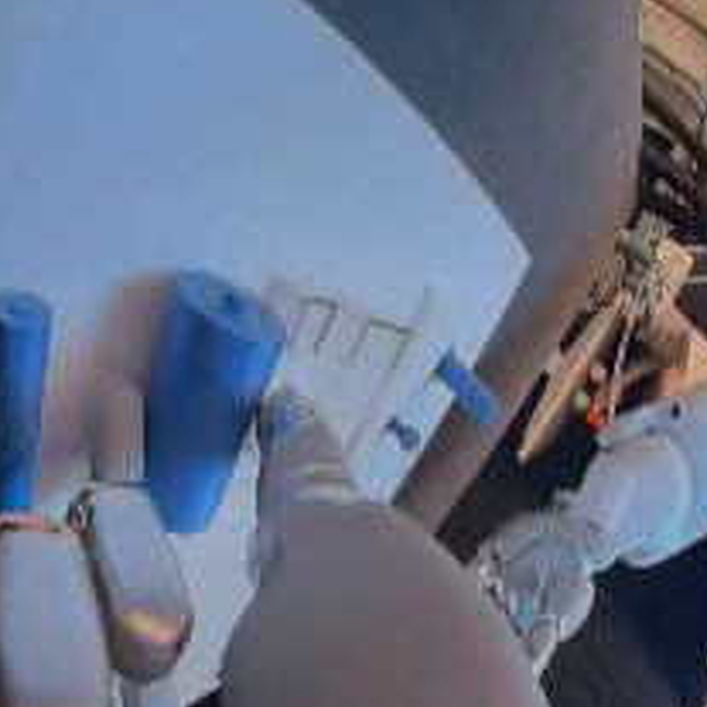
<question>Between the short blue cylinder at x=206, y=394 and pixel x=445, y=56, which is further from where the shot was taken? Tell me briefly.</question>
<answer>Of pixel x=445, y=56 and the short blue cylinder at x=206, y=394, the camera is farther from pixel x=445, y=56.</answer>
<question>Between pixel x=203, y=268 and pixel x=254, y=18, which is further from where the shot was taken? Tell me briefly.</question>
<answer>Of pixel x=254, y=18 and pixel x=203, y=268, the camera is farther from pixel x=203, y=268.</answer>
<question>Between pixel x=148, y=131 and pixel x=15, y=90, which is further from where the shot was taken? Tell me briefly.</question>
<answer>Of pixel x=15, y=90 and pixel x=148, y=131, the camera is farther from pixel x=148, y=131.</answer>
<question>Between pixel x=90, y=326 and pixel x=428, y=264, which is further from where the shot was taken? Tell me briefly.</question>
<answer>Of pixel x=428, y=264 and pixel x=90, y=326, the camera is farther from pixel x=428, y=264.</answer>
